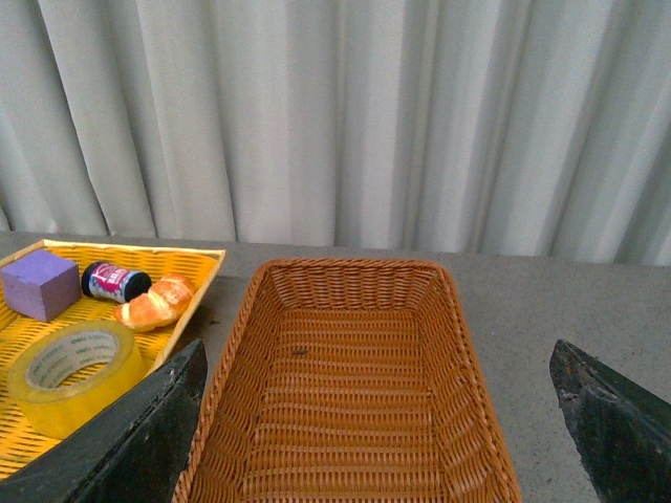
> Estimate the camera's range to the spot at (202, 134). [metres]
It's 0.626 metres away.
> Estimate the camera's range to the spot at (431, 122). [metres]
It's 0.641 metres away.
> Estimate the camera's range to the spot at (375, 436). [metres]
It's 0.385 metres away.
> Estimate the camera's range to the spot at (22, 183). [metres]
It's 0.712 metres away.
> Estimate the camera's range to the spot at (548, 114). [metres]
It's 0.592 metres away.
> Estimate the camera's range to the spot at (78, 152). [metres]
It's 0.665 metres away.
